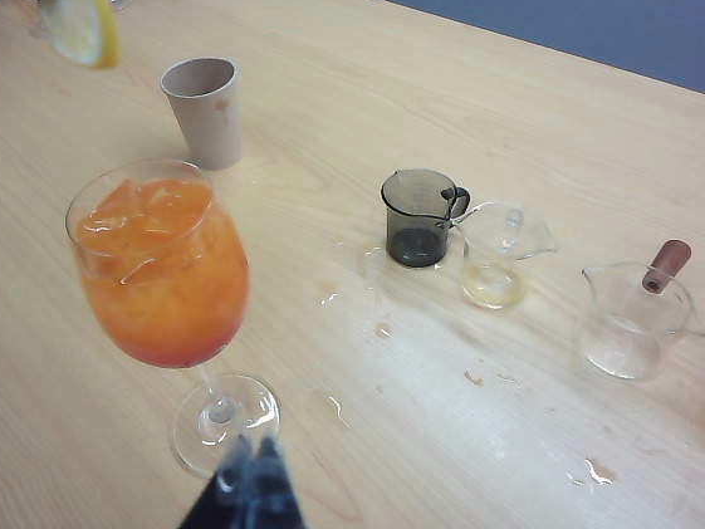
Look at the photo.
Q1. How far are the fingers' ends from the yellow round at (77, 5)? Use mm.
A1. The separation between the fingertips and the yellow round at (77, 5) measures 178 mm.

